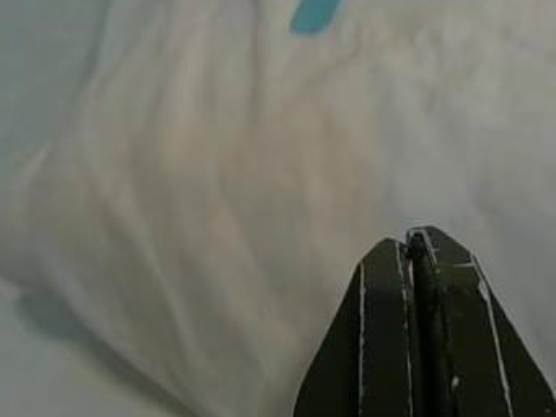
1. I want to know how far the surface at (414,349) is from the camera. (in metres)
0.077 metres
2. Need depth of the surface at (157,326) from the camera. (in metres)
0.196 metres
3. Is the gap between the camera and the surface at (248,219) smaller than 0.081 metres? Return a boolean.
false
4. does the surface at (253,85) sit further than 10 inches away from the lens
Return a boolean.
false
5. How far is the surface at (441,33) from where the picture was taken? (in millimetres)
160 millimetres
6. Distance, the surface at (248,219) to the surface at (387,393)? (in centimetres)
10.3 centimetres
